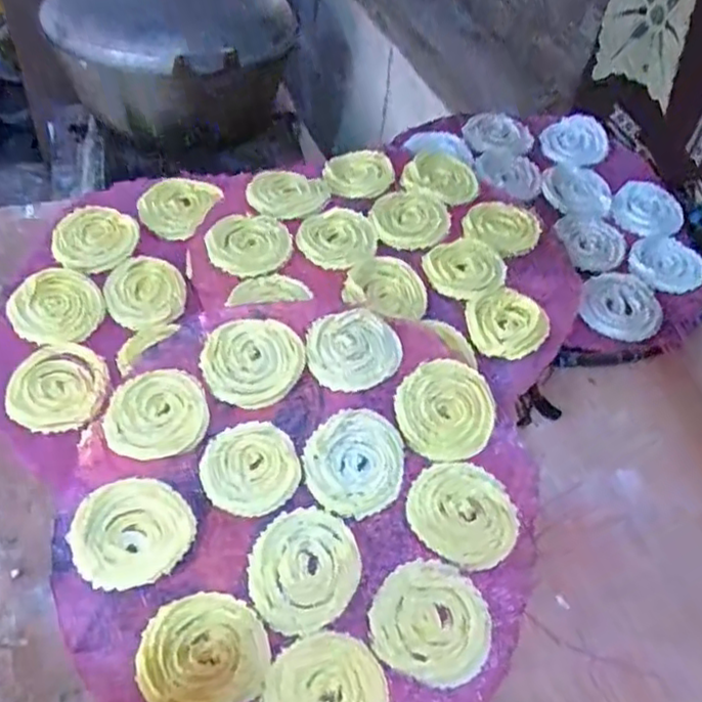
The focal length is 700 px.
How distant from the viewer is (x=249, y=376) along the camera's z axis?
0.547 metres

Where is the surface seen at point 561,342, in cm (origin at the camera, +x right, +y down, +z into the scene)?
(18.3, -0.8, 60.7)

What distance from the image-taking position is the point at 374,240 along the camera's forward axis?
66.2 cm

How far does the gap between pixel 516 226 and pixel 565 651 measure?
393mm

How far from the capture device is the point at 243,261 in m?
0.627

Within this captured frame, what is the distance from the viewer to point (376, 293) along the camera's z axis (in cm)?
62.0

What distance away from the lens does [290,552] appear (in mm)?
481

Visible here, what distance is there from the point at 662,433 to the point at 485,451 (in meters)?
0.157

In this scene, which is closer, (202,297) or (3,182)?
(202,297)

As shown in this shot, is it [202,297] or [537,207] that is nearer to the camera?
[202,297]

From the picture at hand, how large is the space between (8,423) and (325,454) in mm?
242

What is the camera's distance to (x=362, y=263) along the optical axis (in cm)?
64.3

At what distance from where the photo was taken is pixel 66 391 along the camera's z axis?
1.768ft

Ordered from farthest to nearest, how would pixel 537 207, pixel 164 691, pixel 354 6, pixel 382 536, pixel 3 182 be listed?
pixel 3 182, pixel 354 6, pixel 537 207, pixel 382 536, pixel 164 691

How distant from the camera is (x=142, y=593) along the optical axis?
45.9cm

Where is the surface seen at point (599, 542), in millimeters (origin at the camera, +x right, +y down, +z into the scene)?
(181, 140, 509)

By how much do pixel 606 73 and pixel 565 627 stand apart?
599mm

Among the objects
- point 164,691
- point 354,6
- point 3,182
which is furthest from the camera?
point 3,182

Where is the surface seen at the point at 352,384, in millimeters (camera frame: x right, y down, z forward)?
(1, 26, 550)

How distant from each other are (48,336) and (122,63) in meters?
0.703

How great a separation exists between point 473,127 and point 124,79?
655 mm

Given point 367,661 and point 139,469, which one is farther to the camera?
point 139,469

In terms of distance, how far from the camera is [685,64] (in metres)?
0.719
